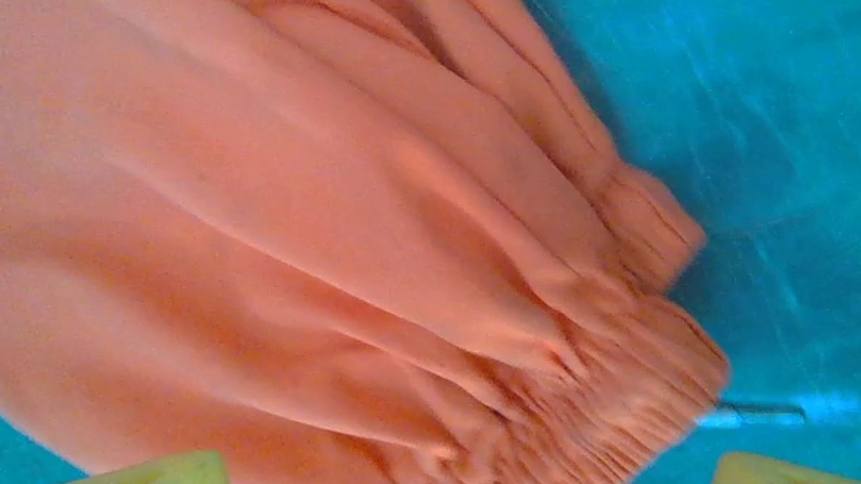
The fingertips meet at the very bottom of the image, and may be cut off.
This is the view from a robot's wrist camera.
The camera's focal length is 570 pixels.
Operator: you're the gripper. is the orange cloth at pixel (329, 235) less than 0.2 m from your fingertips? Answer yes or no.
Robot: Yes
